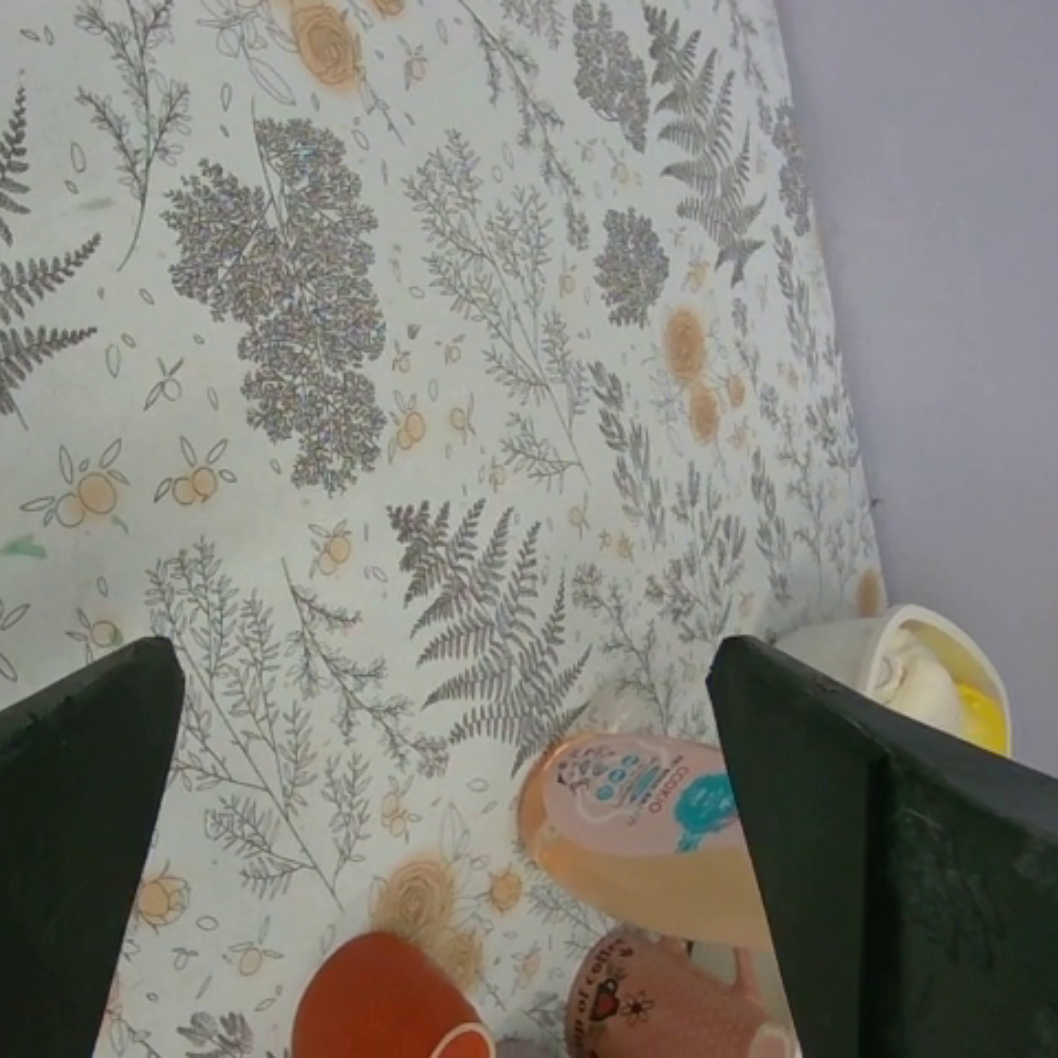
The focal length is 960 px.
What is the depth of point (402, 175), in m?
0.369
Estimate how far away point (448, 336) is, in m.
0.390
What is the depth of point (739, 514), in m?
0.559
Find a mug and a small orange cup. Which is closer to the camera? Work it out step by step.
Mug: pixel (651, 1008), depth ≈ 43.9 cm
Small orange cup: pixel (384, 1008), depth ≈ 34.0 cm
Depths: 34.0 < 43.9
Answer: small orange cup
